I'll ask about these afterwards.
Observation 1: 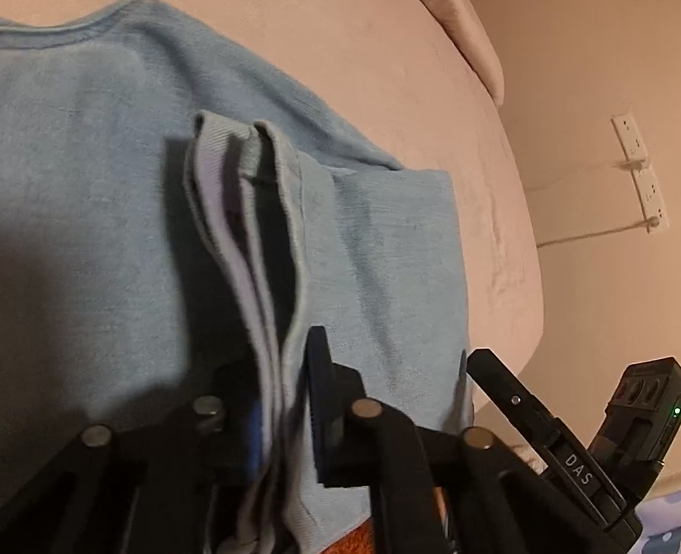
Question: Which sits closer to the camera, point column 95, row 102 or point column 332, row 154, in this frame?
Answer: point column 95, row 102

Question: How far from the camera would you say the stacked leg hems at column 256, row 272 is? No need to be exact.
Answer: approx. 4 inches

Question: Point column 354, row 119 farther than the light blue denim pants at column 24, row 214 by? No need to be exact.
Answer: approx. 6 inches

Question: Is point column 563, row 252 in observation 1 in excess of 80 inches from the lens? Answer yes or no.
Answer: no

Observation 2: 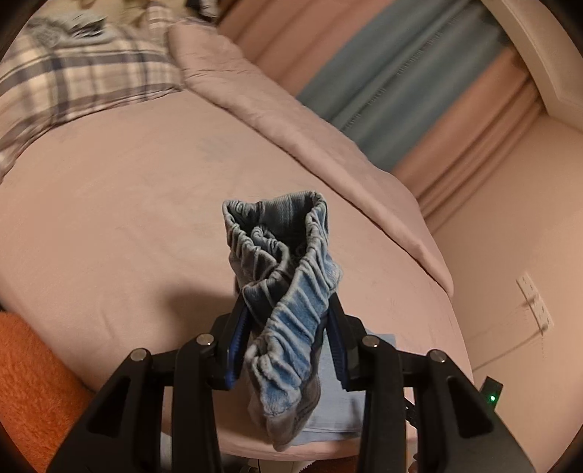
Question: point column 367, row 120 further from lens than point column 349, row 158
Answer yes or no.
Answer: yes

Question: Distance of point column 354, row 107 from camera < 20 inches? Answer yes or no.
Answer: no

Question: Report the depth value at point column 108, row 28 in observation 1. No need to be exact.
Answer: approx. 3 inches

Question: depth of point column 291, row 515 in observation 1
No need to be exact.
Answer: approx. 4 inches

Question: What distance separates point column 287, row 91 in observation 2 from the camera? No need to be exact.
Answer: approx. 50 inches

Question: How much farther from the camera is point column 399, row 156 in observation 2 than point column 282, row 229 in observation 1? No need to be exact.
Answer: 51 inches

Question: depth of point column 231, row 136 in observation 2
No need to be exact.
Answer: approx. 23 inches

